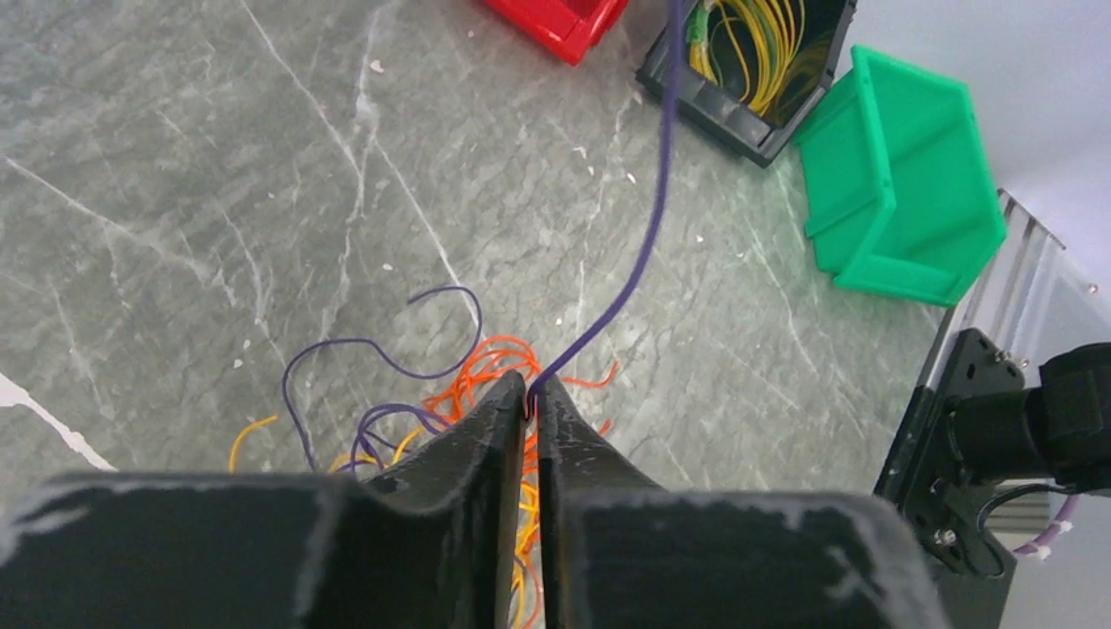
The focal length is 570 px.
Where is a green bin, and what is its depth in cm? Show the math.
Position in the image: (924, 228)
Opposite edges: (888, 57), (912, 297)
Apparent size = √((912 - 888)² + (297 - 57)²) = 241 px
Actual size ≈ 18.7 cm
Distance = focal length · actual size / apparent size = 570 · 18.7 / 241 = 44.2 cm
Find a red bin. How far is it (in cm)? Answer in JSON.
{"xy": [569, 25], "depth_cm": 38.2}
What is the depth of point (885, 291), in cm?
42.6
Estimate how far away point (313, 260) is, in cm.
31.6
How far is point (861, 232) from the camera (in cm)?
40.7
